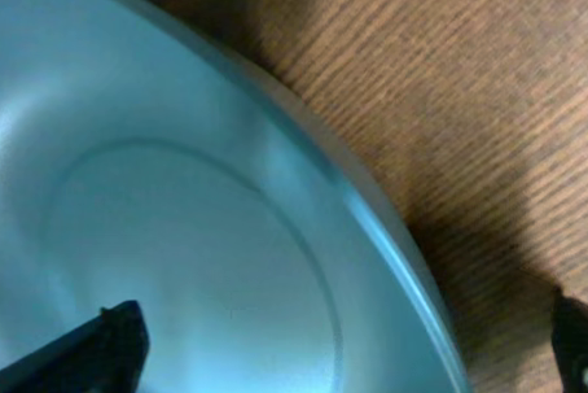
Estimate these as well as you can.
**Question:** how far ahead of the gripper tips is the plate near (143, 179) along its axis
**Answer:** 3.7 cm

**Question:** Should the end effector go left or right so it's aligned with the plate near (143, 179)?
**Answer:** left

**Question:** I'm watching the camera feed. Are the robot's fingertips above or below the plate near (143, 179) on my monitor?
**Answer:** below

